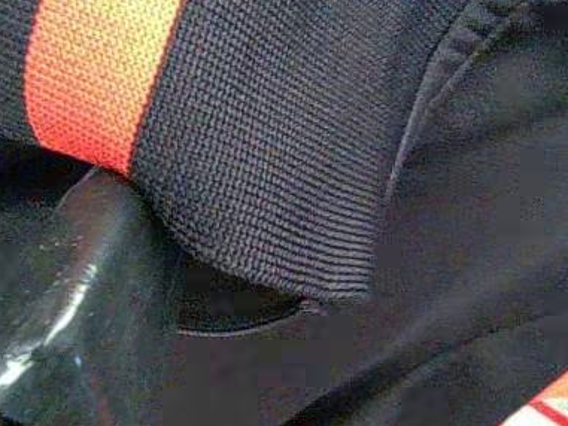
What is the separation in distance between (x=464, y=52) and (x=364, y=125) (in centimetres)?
2.5

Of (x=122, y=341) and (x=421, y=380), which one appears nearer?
(x=122, y=341)

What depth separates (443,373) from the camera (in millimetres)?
210

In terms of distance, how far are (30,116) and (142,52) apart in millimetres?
17

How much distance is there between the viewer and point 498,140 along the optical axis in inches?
4.95

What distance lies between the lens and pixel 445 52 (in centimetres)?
9.9

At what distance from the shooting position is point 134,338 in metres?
0.069

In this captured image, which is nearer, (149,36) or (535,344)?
(149,36)

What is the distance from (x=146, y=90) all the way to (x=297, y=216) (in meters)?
0.026

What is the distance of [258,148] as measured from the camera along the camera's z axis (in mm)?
79

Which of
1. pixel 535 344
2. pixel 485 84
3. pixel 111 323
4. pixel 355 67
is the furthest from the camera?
pixel 535 344

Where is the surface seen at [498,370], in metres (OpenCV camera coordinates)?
(0.072, 0.053, 0.204)

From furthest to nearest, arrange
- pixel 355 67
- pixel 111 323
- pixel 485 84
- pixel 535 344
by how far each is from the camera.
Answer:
1. pixel 535 344
2. pixel 485 84
3. pixel 355 67
4. pixel 111 323

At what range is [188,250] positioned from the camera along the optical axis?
0.079m

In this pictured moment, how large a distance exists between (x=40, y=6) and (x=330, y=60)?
1.50 inches

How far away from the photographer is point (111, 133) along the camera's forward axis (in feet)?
0.251

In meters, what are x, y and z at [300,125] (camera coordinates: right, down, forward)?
(0.002, -0.012, 0.082)

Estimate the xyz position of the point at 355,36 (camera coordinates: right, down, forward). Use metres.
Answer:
(0.011, -0.026, 0.087)

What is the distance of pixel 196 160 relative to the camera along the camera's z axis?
0.077 metres

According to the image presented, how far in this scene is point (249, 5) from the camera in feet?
0.245

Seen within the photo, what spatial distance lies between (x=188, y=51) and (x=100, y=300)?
0.103ft

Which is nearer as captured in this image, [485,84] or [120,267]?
[120,267]
